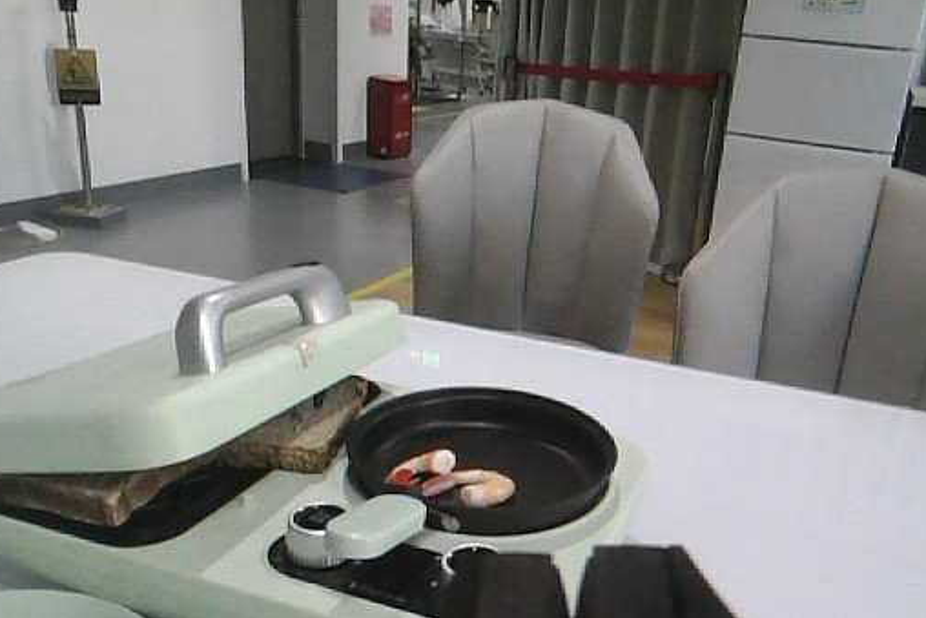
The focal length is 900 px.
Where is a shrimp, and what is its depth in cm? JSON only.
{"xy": [485, 489], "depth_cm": 51.8}
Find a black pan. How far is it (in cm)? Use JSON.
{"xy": [529, 438], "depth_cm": 60.9}
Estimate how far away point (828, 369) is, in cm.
132.6
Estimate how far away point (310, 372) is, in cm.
51.9
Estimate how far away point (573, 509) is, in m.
0.498
